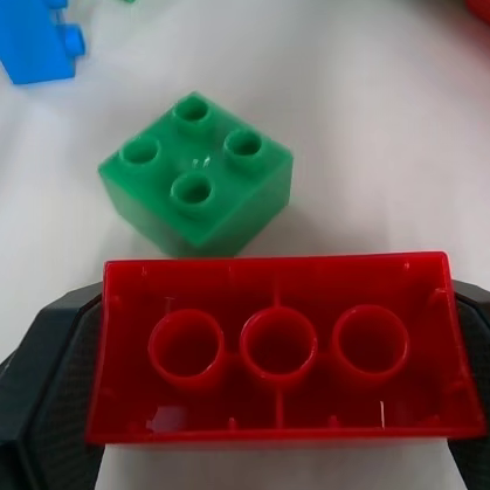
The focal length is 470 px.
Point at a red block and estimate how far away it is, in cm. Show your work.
Position in the image: (339, 349)
Opposite edges: (100, 352), (462, 345)
Apparent span = √((462 - 100)² + (352 - 345)²) = 362 px
Physical span ≈ 5.7 cm
Distance from the camera = focal length · physical span / apparent span = 470 · 5.7 / 362 = 7.4 cm
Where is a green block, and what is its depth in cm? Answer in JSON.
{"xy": [199, 181], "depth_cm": 10.3}
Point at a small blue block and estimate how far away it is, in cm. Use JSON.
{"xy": [16, 6], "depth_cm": 12.6}
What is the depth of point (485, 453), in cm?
6.8
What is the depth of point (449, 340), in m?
0.073
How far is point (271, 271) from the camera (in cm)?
7.9
